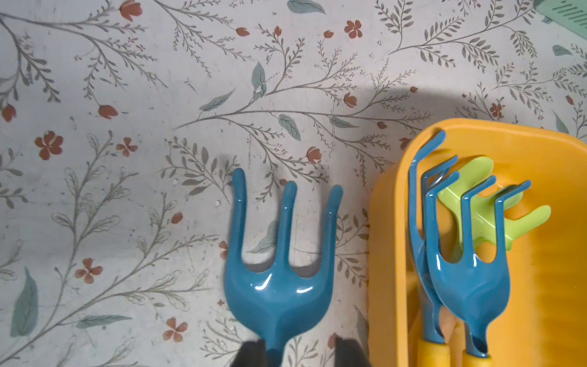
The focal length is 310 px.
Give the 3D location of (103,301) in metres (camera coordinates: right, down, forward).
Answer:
(-0.115, 0.067, 0.191)

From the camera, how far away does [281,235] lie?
21.6cm

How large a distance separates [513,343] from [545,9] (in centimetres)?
29.0

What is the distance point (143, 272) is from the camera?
0.198 metres

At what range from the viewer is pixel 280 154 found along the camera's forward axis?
0.229 m

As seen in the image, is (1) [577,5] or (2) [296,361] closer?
(2) [296,361]

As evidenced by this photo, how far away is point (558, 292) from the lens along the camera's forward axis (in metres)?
0.229

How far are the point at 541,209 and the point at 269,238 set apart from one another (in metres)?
0.200

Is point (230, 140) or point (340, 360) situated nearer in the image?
point (340, 360)

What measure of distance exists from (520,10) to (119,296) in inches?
16.17

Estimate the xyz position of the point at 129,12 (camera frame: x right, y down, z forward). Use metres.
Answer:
(-0.119, -0.116, 0.226)

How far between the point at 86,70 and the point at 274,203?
154mm

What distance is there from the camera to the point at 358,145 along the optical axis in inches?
9.53

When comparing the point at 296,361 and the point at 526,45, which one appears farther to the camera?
the point at 526,45

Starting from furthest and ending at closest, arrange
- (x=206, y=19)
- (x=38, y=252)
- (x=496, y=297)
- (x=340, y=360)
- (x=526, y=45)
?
1. (x=526, y=45)
2. (x=206, y=19)
3. (x=496, y=297)
4. (x=38, y=252)
5. (x=340, y=360)

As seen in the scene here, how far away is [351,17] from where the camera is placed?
0.262m

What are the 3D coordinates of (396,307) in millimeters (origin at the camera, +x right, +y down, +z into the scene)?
(52, 59, 158)

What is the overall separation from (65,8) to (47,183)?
0.382ft

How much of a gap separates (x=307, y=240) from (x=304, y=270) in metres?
0.019

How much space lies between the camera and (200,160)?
0.712ft

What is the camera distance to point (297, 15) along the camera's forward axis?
0.252 m

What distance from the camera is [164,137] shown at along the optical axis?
0.215m

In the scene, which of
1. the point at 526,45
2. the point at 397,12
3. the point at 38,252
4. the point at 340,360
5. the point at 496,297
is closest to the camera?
the point at 340,360
